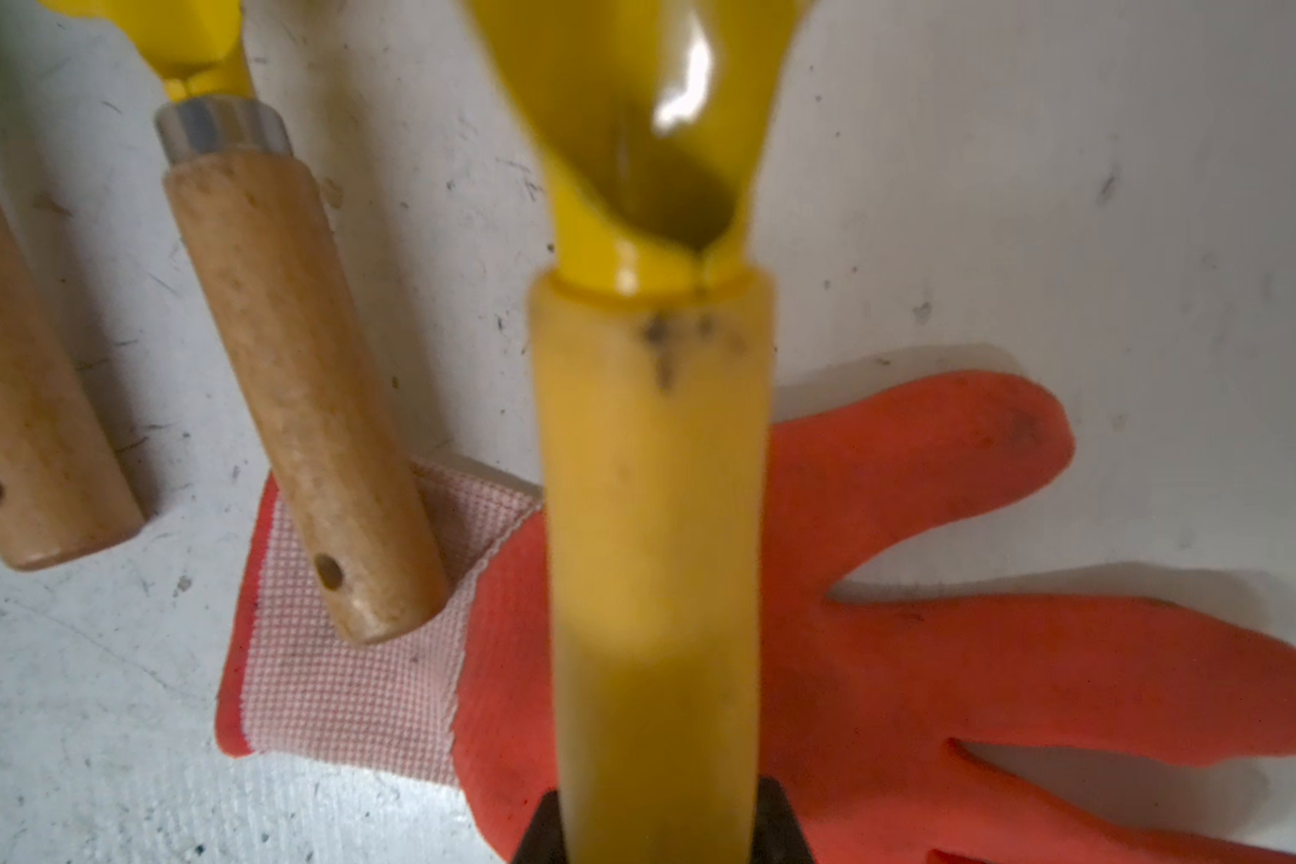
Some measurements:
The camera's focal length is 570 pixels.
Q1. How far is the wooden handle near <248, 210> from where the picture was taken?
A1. The depth is 9.2 centimeters.

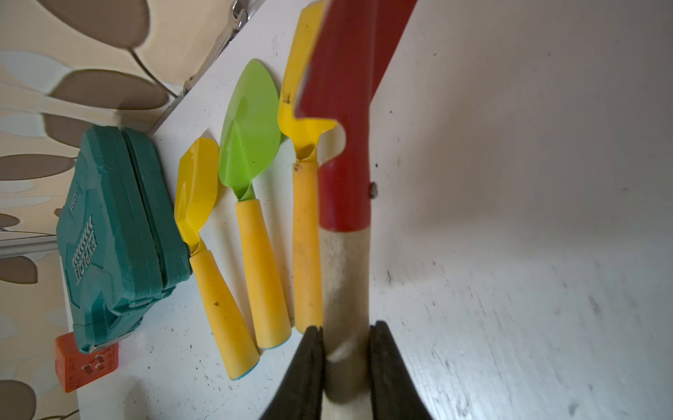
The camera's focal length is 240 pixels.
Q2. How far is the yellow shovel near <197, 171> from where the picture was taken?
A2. The depth is 21.0 centimeters.

